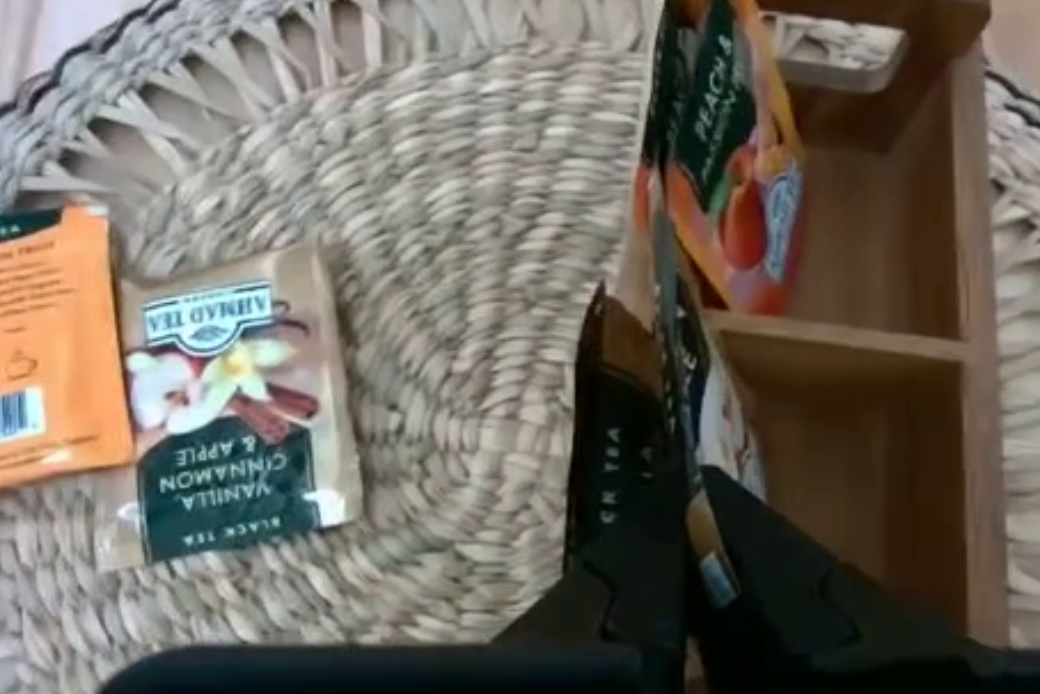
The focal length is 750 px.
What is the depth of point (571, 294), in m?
0.204
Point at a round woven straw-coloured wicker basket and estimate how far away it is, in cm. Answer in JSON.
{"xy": [381, 106], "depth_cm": 22.2}
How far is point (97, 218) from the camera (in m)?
0.199
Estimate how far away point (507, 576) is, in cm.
18.0
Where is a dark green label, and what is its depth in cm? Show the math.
Pixel: (223, 482)
Endpoints: (140, 496), (310, 470)
Apparent size = √((310 - 140)² + (496 - 470)²) = 172 px
Real size ≈ 4.2 cm
Distance = focal length × real size / apparent size = 750 × 4.2 / 172 = 18.3 cm
